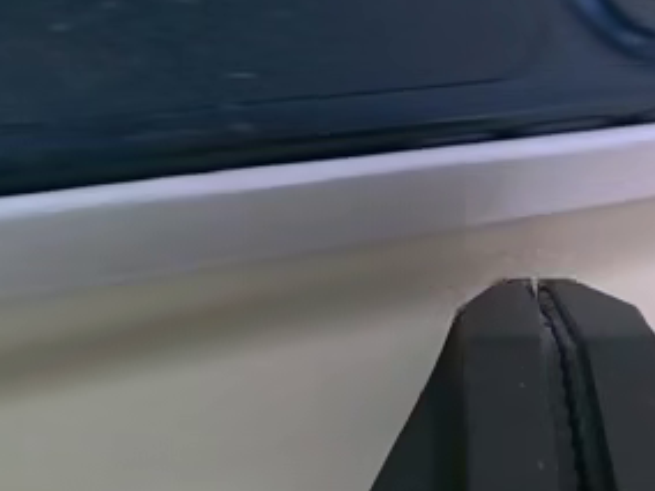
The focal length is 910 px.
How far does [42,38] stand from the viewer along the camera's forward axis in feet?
0.30

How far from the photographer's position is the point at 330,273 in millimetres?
107

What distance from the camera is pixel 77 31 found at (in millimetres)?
92

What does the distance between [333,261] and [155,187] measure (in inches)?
0.98

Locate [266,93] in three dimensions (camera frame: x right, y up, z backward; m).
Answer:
(-0.006, 0.015, -0.094)

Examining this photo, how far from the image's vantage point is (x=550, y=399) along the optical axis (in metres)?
0.07

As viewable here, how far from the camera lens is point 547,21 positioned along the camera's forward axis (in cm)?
10.8

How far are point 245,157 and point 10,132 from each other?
0.070 feet

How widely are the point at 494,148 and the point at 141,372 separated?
0.05 meters

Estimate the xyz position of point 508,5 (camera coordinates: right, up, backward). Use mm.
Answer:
(22, 29, -107)

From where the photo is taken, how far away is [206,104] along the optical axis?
0.09 meters

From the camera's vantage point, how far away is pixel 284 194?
0.10 m

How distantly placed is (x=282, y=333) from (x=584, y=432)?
1.86 inches

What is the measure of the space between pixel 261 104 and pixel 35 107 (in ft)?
0.07

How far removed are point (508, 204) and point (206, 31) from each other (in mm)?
42

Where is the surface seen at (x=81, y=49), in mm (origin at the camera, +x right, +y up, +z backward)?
(-23, 19, -91)

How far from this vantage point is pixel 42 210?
8.9 cm

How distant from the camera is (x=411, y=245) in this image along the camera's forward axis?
0.361 feet
